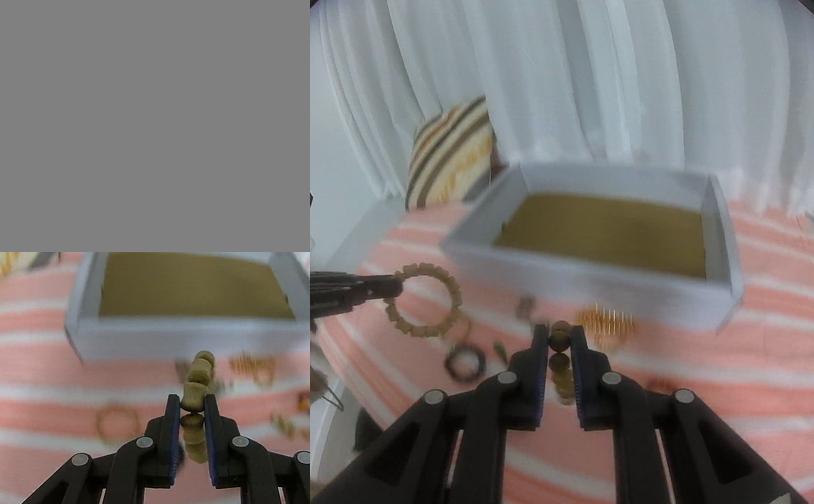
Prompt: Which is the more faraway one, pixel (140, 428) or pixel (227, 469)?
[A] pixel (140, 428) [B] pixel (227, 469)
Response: A

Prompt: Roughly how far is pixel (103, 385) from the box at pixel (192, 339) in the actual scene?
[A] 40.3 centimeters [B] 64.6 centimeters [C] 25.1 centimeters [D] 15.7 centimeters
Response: D

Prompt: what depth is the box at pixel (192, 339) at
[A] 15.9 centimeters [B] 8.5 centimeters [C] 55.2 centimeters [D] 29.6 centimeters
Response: D

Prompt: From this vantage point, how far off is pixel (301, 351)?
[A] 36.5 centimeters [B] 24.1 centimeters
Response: A

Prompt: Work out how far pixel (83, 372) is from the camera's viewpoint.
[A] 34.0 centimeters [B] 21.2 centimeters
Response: A

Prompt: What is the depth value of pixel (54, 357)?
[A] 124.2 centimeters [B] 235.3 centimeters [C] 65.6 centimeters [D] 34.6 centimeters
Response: D

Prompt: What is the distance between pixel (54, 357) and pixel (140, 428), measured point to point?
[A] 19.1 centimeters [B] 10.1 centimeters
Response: A

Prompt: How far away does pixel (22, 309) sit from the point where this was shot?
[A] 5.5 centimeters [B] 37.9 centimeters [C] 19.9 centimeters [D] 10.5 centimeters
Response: B

